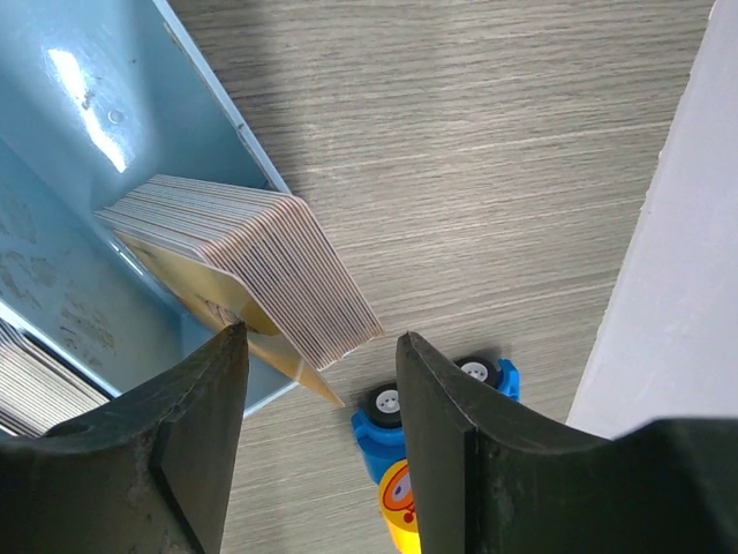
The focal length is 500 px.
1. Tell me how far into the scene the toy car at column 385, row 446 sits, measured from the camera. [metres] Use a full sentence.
The distance between the lens and the toy car at column 385, row 446 is 0.264 m.
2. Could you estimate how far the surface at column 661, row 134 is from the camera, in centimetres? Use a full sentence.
The surface at column 661, row 134 sits 24.5 cm from the camera.
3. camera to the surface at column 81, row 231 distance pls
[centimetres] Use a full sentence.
The surface at column 81, row 231 is at a depth of 15.4 cm.
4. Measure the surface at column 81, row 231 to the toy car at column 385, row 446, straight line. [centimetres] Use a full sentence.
The distance from the surface at column 81, row 231 to the toy car at column 385, row 446 is 18.3 cm.
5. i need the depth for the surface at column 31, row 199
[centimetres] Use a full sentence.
In this image, the depth of the surface at column 31, row 199 is roughly 13.6 cm.
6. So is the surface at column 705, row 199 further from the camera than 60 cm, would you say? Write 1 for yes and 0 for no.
0
